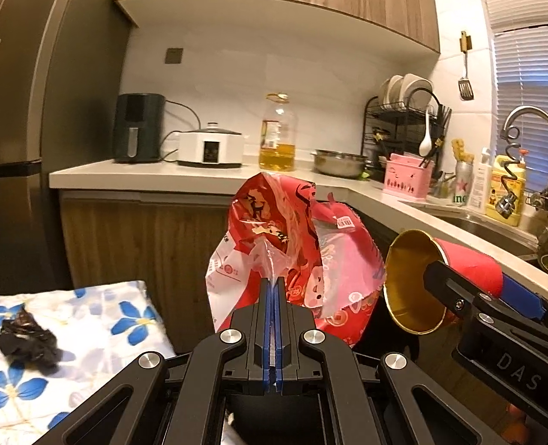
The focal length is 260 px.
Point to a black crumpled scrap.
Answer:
(28, 337)

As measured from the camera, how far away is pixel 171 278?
0.79 metres

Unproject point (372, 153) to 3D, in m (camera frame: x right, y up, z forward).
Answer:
(0.527, 0.370, 1.301)

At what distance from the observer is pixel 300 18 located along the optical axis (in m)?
0.90

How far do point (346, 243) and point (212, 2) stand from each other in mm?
1172

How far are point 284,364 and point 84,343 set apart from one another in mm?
342

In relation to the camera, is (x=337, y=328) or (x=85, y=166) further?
(x=85, y=166)

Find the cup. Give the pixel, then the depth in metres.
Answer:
(471, 265), 0.127 metres

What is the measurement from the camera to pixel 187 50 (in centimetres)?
104.8

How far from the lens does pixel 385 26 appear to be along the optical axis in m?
0.84

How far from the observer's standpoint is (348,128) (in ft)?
4.29

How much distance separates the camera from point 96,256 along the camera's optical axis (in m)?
0.73

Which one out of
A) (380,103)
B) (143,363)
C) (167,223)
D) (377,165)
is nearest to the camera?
(143,363)

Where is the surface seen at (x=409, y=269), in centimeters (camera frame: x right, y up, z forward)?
(9.9, -3.4, 16.9)

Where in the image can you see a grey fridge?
(19,99)

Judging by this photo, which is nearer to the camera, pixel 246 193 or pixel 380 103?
pixel 246 193

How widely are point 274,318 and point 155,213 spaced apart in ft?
2.37

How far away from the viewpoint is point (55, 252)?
2.152ft

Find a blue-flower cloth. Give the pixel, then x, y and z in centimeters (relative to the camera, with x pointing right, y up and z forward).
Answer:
(105, 335), at (-23.8, -15.9, 28.7)

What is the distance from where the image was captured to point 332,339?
0.08 m

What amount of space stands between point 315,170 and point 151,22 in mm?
1174
